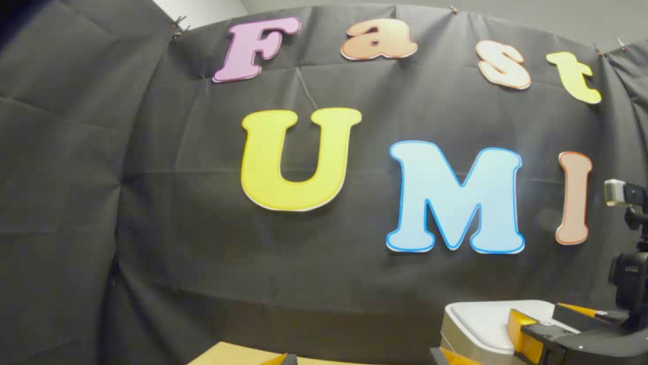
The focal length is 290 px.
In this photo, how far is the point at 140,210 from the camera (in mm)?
827

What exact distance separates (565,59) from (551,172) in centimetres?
56.0

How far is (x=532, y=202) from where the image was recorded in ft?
2.070

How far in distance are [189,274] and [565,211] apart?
3.743ft

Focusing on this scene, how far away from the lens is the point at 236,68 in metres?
0.905

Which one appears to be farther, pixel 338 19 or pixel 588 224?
pixel 338 19

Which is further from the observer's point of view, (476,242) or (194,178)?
(194,178)

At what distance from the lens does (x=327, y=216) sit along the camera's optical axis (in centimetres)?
74.8

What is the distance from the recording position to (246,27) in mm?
954

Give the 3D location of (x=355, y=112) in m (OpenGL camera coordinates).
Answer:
(0.086, 0.236, -0.809)

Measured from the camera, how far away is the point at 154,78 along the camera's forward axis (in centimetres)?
95.9

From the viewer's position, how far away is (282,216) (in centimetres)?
76.3

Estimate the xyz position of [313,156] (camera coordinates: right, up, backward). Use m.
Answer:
(-0.030, 0.083, -0.799)

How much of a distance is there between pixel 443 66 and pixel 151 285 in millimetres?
1255

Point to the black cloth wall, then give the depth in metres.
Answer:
(148, 240), 0.800 metres

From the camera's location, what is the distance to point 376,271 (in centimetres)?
70.0

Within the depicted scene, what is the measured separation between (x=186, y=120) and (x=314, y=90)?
0.441 m
